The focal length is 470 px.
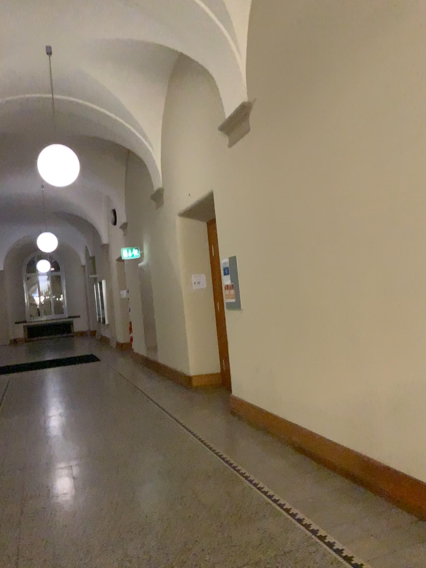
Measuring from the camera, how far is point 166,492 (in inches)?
138

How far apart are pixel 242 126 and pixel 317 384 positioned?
2.62 m

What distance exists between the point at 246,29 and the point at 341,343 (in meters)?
3.12

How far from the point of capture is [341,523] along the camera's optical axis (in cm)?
282

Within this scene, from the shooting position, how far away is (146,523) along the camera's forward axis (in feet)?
10.1

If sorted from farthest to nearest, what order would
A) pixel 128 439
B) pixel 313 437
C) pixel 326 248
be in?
pixel 128 439 → pixel 313 437 → pixel 326 248

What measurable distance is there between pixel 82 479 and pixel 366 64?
378cm

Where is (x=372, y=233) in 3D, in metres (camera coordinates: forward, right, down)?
(3.08, 1.05, -0.29)

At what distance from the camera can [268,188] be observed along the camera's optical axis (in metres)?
4.34

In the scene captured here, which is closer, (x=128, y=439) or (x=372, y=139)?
(x=372, y=139)

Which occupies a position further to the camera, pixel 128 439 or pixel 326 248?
pixel 128 439

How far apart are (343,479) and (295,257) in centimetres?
176

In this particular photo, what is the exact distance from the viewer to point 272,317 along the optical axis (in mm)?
4477

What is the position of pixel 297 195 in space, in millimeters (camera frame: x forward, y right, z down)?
(3891, 705, -682)

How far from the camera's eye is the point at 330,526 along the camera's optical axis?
2809 millimetres

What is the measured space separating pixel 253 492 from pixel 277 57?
349cm

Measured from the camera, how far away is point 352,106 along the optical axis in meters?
3.14

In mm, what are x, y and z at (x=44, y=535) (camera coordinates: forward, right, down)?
(3041, -1083, 1659)

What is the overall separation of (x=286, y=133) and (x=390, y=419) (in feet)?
7.83

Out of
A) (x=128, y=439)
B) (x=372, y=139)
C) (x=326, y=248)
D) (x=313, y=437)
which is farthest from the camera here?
(x=128, y=439)

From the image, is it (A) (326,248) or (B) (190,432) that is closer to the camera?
(A) (326,248)

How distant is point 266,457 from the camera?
4.05 metres

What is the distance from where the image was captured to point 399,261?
2.87 meters
